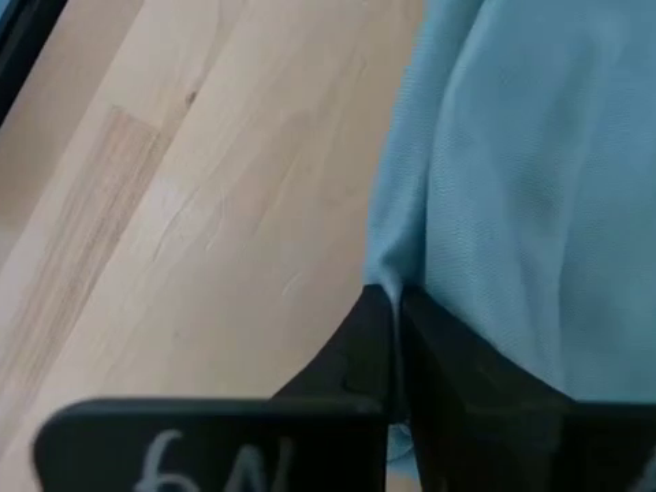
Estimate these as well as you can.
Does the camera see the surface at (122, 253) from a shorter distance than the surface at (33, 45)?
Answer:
Yes.
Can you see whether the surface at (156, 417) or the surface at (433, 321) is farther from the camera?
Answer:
The surface at (433, 321).
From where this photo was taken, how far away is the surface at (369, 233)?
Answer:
Roughly 0.116 meters.
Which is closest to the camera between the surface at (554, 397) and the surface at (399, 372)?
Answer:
The surface at (554, 397).
